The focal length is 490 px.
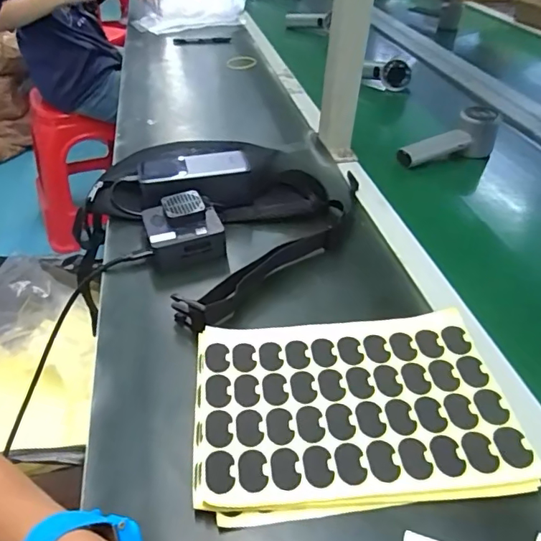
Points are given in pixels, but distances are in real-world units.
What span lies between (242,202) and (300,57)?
3.075 ft

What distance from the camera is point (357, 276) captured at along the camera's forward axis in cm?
50.4

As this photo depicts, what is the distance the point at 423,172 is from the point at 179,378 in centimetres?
54.9

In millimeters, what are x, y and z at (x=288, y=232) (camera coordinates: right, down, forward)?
(21, -43, 563)

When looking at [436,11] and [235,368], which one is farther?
[436,11]

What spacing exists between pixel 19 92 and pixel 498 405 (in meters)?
2.529

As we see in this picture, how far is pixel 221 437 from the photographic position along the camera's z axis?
1.154 feet

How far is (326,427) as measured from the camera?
36.1cm

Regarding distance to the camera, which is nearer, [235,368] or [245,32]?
[235,368]

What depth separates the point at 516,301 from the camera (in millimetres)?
769

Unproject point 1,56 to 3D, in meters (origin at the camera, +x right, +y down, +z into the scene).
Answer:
(-1.226, -0.977, 2.184)

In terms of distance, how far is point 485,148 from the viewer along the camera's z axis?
0.715 metres

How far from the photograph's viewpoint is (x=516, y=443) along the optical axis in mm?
344

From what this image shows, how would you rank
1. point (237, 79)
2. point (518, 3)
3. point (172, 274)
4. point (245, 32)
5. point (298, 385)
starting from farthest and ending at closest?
1. point (518, 3)
2. point (245, 32)
3. point (237, 79)
4. point (172, 274)
5. point (298, 385)

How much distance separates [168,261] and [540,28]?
1.323m

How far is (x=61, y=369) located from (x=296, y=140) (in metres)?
0.501

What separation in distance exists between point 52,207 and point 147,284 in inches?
56.72

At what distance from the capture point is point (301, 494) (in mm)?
324

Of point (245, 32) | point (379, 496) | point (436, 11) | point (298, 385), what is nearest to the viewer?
point (379, 496)

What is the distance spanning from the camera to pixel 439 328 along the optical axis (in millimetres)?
428

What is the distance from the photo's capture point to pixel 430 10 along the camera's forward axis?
138.3 cm

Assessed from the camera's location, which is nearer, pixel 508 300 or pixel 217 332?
pixel 217 332

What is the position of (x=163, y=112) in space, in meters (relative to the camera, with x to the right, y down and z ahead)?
(-0.197, -0.290, 0.892)
